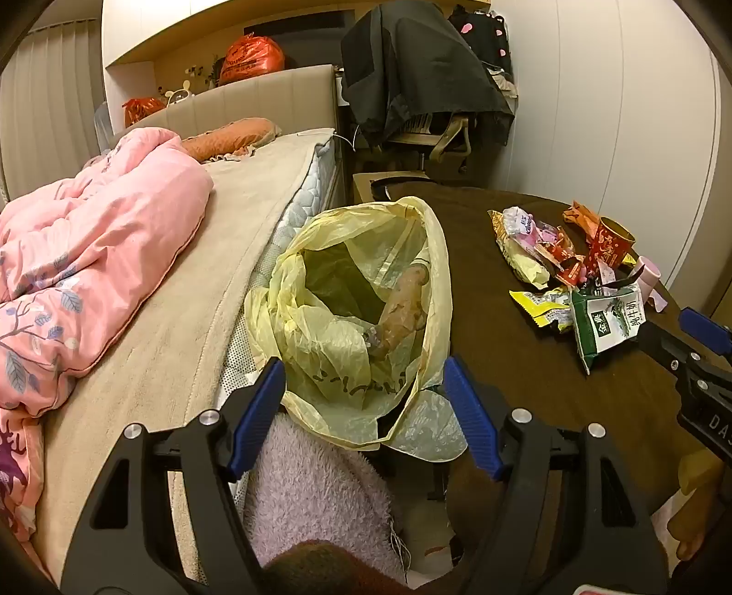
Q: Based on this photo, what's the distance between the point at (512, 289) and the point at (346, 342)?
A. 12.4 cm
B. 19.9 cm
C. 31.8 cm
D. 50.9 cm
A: B. 19.9 cm
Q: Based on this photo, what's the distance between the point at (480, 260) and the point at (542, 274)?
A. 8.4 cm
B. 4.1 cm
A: A. 8.4 cm
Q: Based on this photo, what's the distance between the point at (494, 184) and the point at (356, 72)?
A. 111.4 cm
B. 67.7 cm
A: A. 111.4 cm
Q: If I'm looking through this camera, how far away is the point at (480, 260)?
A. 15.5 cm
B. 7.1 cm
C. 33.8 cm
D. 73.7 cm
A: C. 33.8 cm
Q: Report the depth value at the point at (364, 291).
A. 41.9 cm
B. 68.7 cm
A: A. 41.9 cm
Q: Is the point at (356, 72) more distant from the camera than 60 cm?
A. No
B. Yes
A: B. Yes
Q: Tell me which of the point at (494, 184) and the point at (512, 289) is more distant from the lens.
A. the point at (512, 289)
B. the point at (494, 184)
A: B. the point at (494, 184)
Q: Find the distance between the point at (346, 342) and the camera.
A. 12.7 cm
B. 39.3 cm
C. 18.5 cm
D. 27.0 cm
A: D. 27.0 cm
